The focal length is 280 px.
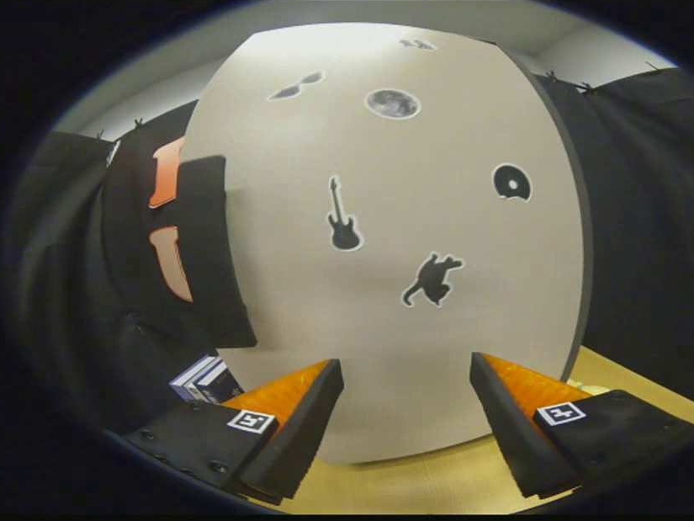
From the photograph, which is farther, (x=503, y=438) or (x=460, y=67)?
(x=460, y=67)

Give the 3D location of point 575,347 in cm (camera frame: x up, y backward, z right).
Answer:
(-13.6, -25.8, 30.1)

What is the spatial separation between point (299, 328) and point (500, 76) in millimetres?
361

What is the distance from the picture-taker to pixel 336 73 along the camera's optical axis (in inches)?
7.94

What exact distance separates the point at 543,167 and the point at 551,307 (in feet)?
0.590

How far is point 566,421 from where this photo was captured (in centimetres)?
5.4

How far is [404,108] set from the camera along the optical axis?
8.16 inches

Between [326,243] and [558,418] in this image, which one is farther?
[326,243]

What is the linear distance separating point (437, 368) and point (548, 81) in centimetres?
119.1

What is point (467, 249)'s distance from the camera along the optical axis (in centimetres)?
23.0

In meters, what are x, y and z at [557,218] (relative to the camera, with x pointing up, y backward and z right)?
(0.053, -0.221, 0.214)

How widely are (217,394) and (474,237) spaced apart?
50.1 centimetres

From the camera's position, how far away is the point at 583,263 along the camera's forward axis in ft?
0.757

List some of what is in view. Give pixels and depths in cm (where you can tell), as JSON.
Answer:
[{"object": "white cabinet door", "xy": [395, 207], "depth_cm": 22.3}, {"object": "light wooden tabletop", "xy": [404, 481]}, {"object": "small blue-and-white box", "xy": [206, 380], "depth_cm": 40.5}]

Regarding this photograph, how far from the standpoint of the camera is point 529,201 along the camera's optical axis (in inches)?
8.62

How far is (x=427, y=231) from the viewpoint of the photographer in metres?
0.227

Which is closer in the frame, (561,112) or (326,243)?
(326,243)

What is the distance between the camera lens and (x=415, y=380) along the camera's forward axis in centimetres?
26.2
